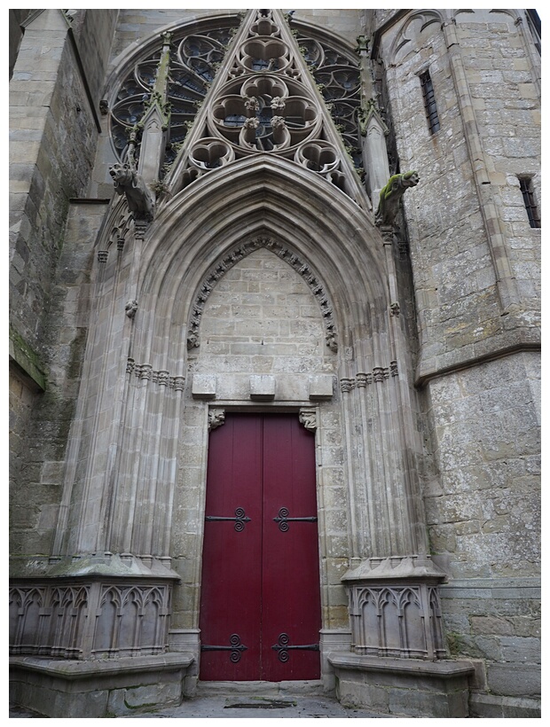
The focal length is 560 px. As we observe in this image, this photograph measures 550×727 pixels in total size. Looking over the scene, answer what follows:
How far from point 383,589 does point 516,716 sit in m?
1.47

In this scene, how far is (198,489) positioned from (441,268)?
12.6 feet

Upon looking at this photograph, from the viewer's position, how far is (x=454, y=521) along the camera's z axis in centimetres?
567

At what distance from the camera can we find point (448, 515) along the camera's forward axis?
5.74 meters

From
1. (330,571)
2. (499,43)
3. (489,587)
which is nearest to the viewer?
(489,587)

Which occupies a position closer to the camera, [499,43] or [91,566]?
[91,566]

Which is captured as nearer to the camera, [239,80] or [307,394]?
[307,394]

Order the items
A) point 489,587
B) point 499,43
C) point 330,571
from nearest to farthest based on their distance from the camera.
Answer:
point 489,587
point 330,571
point 499,43

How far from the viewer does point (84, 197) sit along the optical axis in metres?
8.82

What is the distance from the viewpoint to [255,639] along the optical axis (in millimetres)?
6117

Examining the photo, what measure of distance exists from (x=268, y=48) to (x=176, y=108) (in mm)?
2233

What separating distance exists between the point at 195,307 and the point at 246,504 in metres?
2.60

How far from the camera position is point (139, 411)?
6312 mm

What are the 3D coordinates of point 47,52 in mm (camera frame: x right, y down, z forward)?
(-3283, -4487, 8148)

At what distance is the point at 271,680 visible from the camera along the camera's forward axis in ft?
19.6

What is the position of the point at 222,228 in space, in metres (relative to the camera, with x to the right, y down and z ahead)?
(-0.71, -1.82, 7.61)

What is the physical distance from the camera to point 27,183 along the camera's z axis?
694 centimetres

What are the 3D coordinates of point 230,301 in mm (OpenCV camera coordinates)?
(-598, -823, 7535)

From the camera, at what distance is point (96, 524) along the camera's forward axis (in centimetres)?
573

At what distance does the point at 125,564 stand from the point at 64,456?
1649 mm

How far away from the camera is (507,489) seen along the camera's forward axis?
5.36 metres

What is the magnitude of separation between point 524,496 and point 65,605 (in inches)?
178

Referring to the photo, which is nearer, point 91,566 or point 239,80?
point 91,566
